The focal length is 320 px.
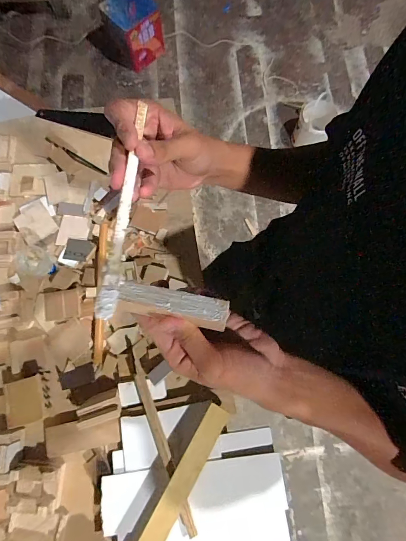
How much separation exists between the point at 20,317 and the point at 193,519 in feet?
1.857

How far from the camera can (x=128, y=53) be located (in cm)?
184.4

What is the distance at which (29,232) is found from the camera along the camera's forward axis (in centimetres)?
80.3

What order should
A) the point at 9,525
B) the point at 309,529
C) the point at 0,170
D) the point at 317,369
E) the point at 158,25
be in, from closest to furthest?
the point at 317,369 → the point at 9,525 → the point at 0,170 → the point at 309,529 → the point at 158,25

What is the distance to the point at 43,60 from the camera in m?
1.813

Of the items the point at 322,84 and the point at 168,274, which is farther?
the point at 322,84

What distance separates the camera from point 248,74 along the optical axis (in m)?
1.824

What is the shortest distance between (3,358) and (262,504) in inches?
24.93

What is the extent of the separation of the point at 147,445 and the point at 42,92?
1.954 meters

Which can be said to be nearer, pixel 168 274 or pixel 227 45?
pixel 168 274

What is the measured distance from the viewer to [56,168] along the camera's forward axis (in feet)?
2.785

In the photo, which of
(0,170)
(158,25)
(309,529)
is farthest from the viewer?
(158,25)

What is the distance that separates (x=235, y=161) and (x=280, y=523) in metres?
0.668

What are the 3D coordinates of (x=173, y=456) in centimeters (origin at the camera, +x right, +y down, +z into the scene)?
(-5.8, 36.2, 62.7)

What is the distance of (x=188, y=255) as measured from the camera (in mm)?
783

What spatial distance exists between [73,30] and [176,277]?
1.860 meters

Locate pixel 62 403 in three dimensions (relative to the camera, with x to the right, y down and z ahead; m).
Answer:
(-0.305, 0.289, 0.699)

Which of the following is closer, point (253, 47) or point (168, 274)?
point (168, 274)

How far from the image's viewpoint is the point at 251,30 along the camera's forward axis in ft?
6.290

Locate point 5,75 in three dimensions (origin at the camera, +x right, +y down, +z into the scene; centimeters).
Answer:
(-108.1, -106.9, 176.3)

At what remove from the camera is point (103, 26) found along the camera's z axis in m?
1.751

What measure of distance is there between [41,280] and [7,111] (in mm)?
1024

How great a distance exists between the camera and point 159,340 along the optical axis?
0.293 m
